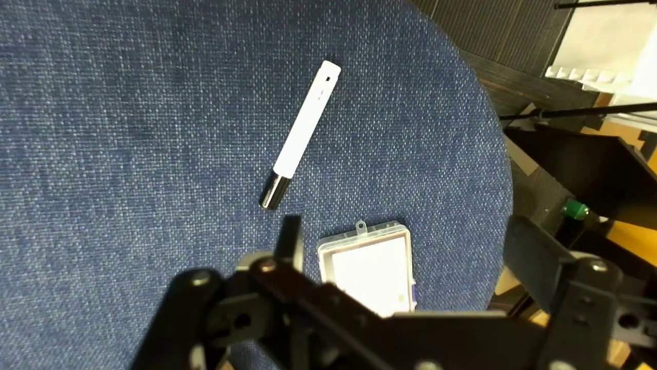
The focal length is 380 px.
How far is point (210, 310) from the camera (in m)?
0.10
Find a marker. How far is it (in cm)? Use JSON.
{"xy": [313, 106], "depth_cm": 33.2}
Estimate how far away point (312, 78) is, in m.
0.33
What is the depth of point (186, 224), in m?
0.34
